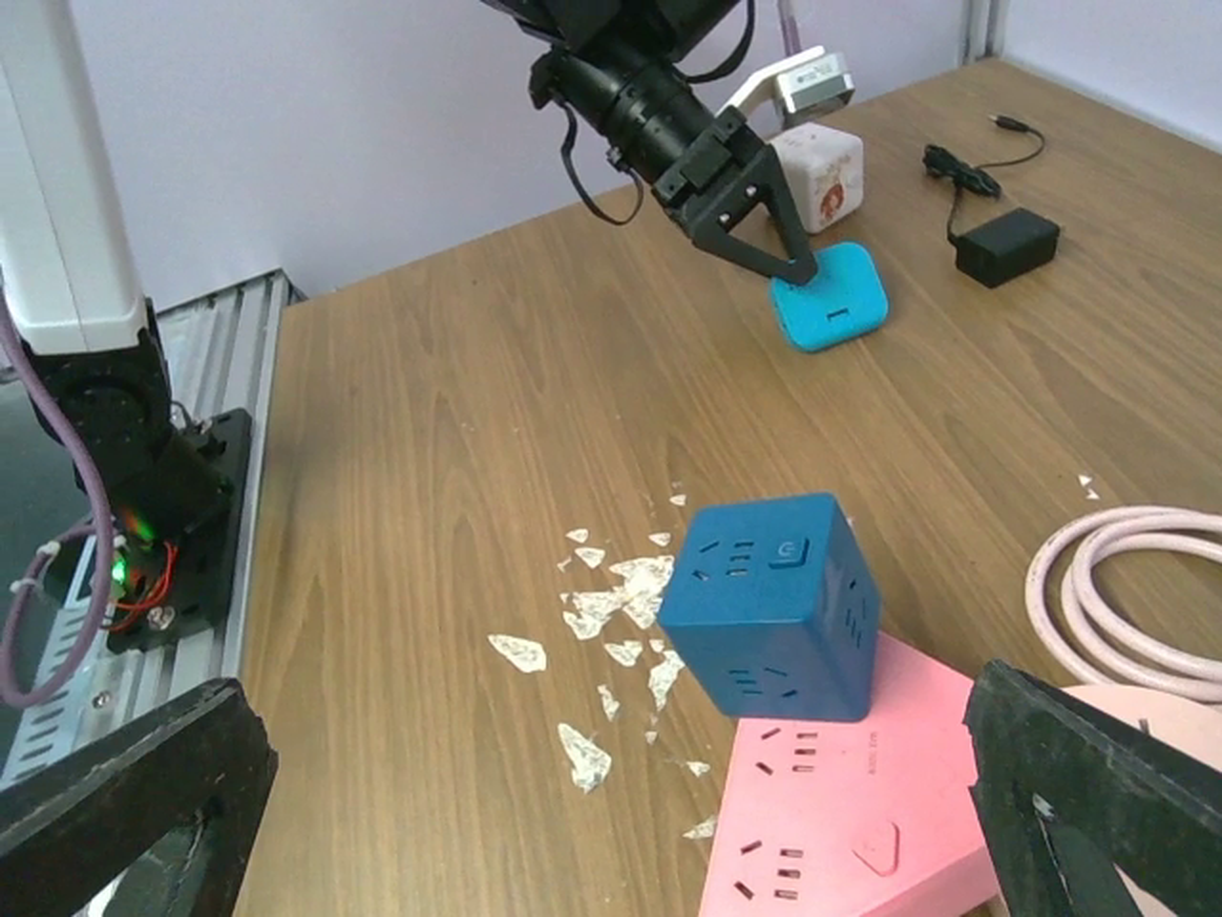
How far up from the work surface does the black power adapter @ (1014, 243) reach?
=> It stands 2.7 cm high.
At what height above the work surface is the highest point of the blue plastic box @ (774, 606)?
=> It reaches 10.1 cm.
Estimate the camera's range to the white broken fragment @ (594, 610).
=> 37.7 cm from the camera.
